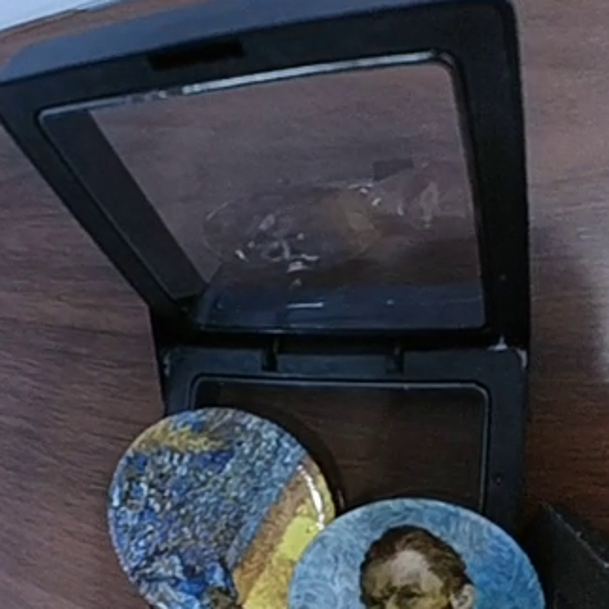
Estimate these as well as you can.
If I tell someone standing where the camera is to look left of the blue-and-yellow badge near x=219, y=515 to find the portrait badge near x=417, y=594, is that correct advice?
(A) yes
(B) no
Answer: B
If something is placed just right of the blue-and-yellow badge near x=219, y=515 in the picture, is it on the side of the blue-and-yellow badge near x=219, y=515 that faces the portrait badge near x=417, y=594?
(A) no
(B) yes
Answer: B
